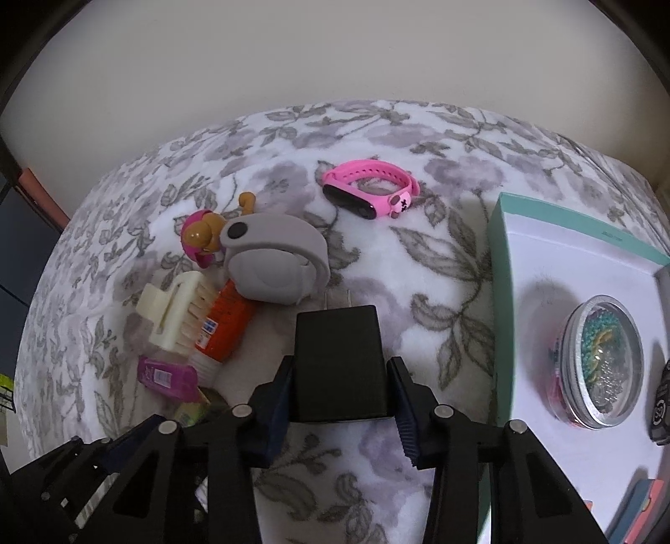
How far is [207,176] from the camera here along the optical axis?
0.785ft

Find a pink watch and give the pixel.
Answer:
[371, 193]

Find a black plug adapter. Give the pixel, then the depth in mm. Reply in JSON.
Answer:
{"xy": [339, 362], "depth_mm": 102}

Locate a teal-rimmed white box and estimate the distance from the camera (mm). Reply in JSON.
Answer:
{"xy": [540, 268], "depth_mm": 128}

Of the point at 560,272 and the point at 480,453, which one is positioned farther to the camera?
the point at 560,272

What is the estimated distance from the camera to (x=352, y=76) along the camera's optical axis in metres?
0.246

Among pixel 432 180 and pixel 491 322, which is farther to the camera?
pixel 432 180

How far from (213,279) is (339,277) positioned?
0.092 metres

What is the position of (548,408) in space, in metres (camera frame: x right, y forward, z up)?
(0.112, 0.094, -0.061)

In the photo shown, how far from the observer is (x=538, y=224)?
13.1 cm

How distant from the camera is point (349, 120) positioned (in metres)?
0.238

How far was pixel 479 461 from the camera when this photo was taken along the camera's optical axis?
0.062m

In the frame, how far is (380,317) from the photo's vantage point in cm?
13.8

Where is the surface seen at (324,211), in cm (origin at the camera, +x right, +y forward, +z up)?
(-1.1, 17.8, 6.0)

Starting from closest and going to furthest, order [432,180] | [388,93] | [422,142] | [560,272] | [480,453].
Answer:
1. [480,453]
2. [560,272]
3. [432,180]
4. [422,142]
5. [388,93]

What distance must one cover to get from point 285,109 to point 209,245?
260mm

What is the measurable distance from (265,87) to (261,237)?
1.096 feet

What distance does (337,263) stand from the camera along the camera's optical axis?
0.517 feet

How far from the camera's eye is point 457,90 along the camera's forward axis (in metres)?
0.226

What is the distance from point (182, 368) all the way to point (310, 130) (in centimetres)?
25.7
